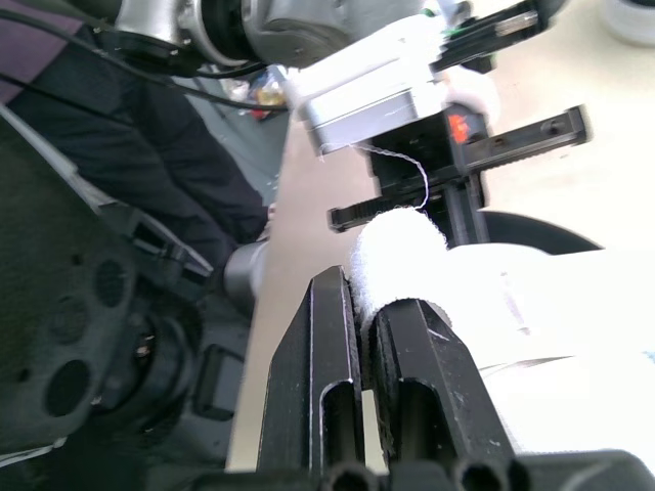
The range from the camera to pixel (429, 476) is 5.0 centimetres.
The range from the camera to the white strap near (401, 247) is 8.4 centimetres.
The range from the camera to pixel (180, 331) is 33.3 centimetres.
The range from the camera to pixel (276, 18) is 19.8 centimetres.
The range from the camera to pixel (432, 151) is 15.8 centimetres.
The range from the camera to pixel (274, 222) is 29.4 centimetres.
